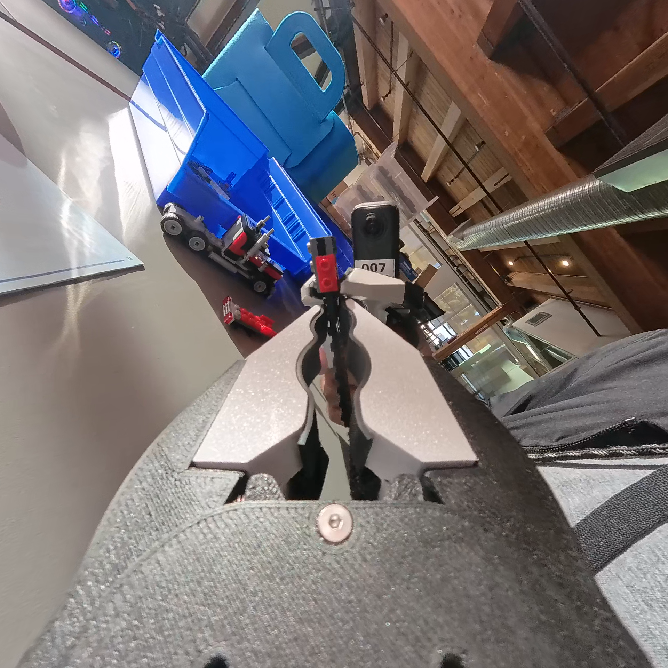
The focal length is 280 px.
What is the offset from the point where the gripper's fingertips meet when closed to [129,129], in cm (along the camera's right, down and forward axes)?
(-26.1, -24.5, 20.6)

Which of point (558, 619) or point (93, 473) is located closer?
point (558, 619)

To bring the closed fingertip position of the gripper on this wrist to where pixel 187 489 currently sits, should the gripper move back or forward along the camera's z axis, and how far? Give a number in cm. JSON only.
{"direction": "back", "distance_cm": 9.3}

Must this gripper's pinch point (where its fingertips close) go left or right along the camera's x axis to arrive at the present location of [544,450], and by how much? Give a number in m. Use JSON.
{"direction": "right", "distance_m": 0.175}

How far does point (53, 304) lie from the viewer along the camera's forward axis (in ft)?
0.465

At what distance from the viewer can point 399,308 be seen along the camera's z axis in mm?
208

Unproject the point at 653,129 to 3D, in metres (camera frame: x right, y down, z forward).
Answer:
(1.923, -1.228, 1.687)

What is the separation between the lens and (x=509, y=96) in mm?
3058

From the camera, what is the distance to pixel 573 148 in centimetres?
306.5

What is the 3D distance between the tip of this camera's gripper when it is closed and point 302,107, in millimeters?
649

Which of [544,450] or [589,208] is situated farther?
[589,208]

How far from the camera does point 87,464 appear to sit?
112 millimetres

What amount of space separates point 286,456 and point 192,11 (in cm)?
515.6

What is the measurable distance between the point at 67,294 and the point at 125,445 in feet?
0.298

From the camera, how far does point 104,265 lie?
18.2cm

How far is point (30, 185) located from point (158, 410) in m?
0.169

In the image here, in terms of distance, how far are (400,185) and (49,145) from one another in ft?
6.003

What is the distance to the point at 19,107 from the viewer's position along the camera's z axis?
218 mm

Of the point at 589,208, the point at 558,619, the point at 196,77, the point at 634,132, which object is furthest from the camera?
the point at 634,132

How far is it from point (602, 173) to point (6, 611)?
2814mm

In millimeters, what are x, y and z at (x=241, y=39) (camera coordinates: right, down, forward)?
(-192, -615, 586)

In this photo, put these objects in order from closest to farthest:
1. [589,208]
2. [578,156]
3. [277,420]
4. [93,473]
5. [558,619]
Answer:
[558,619], [277,420], [93,473], [589,208], [578,156]

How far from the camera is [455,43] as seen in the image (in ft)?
9.944

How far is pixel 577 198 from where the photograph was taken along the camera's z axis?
2.361 metres

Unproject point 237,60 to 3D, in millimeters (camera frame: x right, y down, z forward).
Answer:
(-205, -580, 595)

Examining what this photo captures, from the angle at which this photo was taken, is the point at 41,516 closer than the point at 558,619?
No

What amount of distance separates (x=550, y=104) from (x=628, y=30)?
0.893 metres
